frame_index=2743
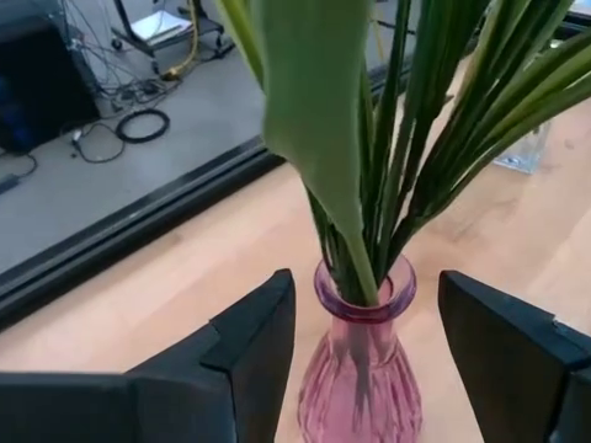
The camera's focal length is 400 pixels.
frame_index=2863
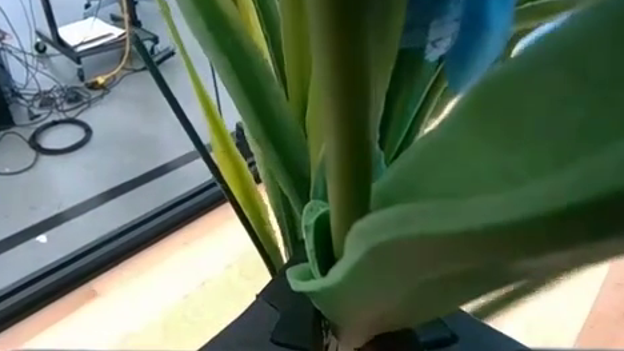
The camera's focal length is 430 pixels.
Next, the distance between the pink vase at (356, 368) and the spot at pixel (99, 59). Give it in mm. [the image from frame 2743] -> 2846 mm or so.
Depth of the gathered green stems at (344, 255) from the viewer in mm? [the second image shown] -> 72 mm or so.
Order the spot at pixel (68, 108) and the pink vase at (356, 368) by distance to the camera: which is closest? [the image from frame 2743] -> It's the pink vase at (356, 368).
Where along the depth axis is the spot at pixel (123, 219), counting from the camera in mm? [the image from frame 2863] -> It's 1604 mm away.
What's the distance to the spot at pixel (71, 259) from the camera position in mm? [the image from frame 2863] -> Estimated at 326 mm.
